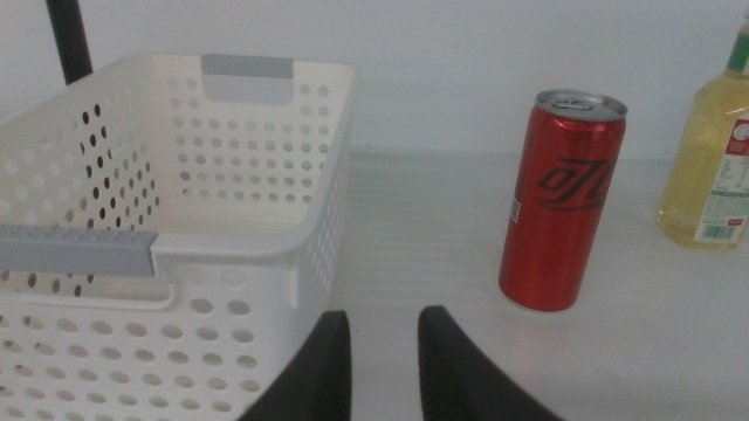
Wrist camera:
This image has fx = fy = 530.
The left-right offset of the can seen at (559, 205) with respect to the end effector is 11 cm right.
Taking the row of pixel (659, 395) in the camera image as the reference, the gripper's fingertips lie above it.
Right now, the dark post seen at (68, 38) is 39 cm from the gripper tips.
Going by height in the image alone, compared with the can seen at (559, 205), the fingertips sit lower.
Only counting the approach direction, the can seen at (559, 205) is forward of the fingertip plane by 20 cm.
